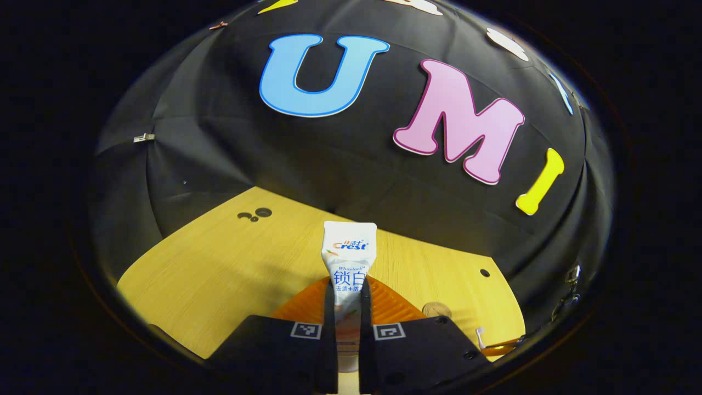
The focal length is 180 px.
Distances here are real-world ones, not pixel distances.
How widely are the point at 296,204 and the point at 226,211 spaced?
0.242m

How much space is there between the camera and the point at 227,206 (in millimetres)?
460

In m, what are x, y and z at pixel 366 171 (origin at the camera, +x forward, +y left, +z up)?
(0.465, -0.043, 0.093)

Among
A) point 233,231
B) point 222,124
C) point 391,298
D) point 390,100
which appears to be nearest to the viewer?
point 391,298

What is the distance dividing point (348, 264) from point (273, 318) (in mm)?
75

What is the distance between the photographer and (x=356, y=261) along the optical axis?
0.131 metres

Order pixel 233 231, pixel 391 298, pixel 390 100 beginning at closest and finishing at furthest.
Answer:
pixel 391 298 < pixel 390 100 < pixel 233 231

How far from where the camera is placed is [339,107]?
367 millimetres

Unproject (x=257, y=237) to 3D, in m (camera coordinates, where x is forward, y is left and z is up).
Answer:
(0.395, 0.236, -0.105)

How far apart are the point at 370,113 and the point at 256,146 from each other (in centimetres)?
36.6

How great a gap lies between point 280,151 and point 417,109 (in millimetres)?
400

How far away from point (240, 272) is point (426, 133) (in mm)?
549

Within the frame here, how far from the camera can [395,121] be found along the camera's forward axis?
0.367m

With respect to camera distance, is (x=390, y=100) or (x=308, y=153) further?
(x=308, y=153)

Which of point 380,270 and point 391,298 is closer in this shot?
point 391,298

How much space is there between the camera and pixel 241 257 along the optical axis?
1.063 ft

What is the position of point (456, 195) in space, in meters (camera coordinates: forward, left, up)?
(0.445, -0.309, 0.022)

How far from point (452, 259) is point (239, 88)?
967 mm

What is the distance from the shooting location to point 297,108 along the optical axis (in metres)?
0.378

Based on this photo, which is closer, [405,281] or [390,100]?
[390,100]

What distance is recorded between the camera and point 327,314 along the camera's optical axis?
8.2 cm

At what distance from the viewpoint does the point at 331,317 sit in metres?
0.079

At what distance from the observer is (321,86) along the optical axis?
33.7 centimetres
